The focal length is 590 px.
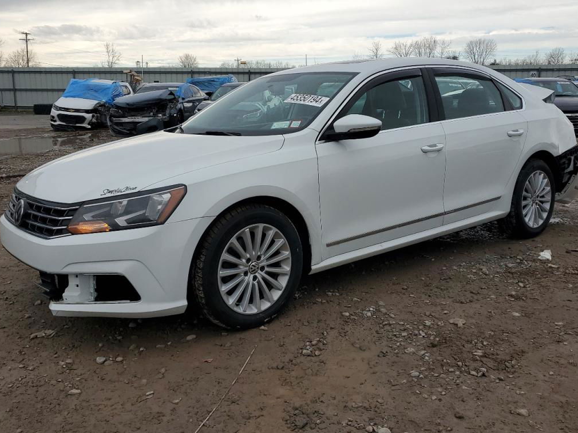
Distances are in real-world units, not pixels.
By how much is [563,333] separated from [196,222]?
7.50ft

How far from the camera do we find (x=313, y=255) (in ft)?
12.7

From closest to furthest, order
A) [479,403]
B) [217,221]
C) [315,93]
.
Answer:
1. [479,403]
2. [217,221]
3. [315,93]

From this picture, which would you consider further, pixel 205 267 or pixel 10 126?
pixel 10 126

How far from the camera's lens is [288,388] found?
3.03m

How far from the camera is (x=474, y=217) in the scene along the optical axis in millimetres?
4834

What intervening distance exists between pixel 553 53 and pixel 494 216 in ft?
209

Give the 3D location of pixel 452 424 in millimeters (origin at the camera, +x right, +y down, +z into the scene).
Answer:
(741, 939, 2688)

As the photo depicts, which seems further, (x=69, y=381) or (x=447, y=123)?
(x=447, y=123)

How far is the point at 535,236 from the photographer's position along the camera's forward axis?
550 cm

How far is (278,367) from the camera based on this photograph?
3.24 metres

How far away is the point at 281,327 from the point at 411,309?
893mm

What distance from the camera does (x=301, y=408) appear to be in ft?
9.36

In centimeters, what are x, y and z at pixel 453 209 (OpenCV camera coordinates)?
(129, -5, 461)

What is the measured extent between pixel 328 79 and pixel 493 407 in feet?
8.26

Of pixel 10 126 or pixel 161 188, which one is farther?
pixel 10 126

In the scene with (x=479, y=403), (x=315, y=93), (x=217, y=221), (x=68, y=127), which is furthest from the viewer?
(x=68, y=127)

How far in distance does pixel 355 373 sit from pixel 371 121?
1.59 m

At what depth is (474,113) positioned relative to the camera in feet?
15.8

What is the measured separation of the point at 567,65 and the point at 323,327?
123 feet

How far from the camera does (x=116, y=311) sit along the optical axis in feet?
10.7

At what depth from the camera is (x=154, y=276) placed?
323 cm

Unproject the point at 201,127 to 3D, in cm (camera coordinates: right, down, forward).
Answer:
(-65, -66, 440)
